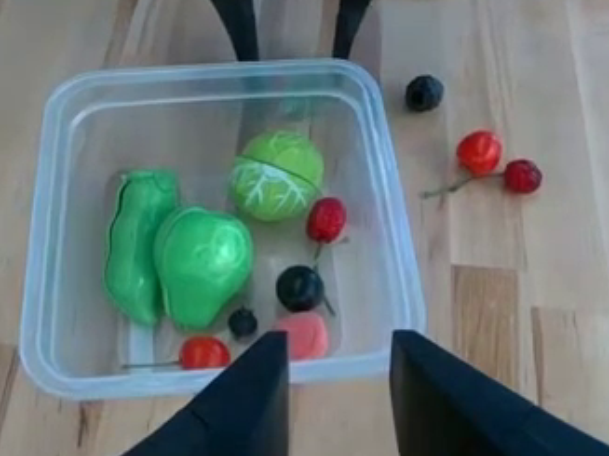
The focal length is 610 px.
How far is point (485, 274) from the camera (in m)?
0.346
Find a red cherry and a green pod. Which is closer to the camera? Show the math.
Red cherry: pixel (522, 174), depth ≈ 36.2 cm
Green pod: pixel (149, 194), depth ≈ 32.6 cm
Compare the depths: 32.6 < 36.2
Answer: green pod
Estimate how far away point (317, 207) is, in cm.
34.4
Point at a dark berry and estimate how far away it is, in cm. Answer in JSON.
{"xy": [425, 90], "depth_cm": 38.4}
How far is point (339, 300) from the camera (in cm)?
33.4
